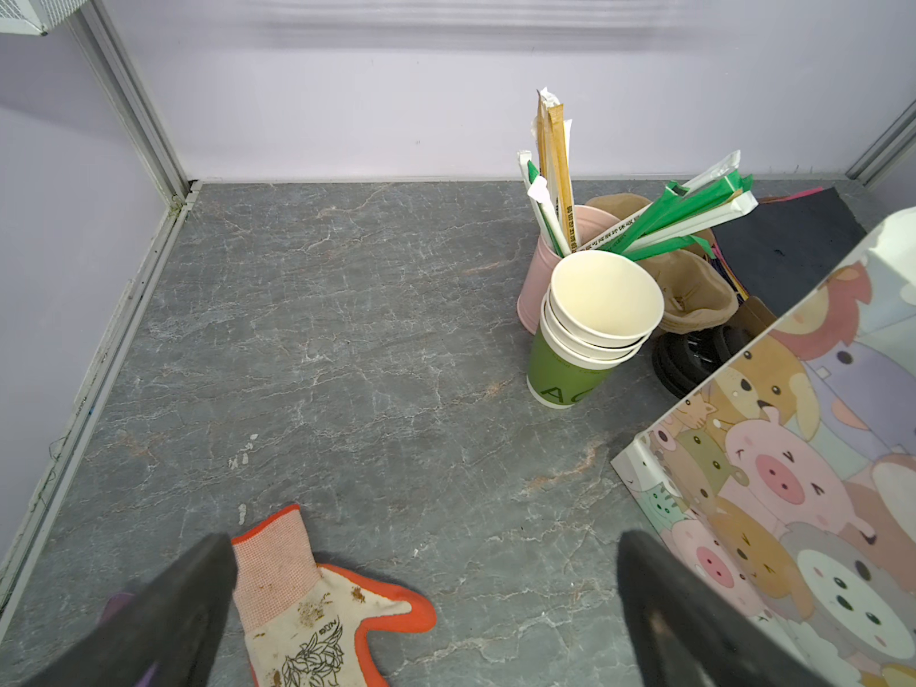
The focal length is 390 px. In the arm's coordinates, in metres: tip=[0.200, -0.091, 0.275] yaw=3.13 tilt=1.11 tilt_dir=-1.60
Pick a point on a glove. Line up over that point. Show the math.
Glove: pixel (308, 609)
Where the gripper would land: (401, 616)
Gap right in the picture ≈ -0.071 m
Gap up in the picture ≈ 0.004 m
Picture right, in the arm's axes = (cos(yaw), sin(yaw)) = (cos(3.13), sin(3.13)) = (-1.000, 0.012)
Picture up, in the arm's axes = (-sin(yaw), cos(yaw)) = (-0.012, -1.000)
Move = gap right * picture right + gap up * picture up = -0.071 * (-1.000, 0.012) + 0.004 * (-0.012, -1.000) = (0.071, -0.005) m
Goal = tip + move = (0.200, -0.091) + (0.071, -0.005) = (0.271, -0.096) m
Length of the move = sqrt(0.071^2 + (-0.005)^2) = 0.071 m
Already lined up (within 0.02 m)? 0.071 >= 0.02, so no
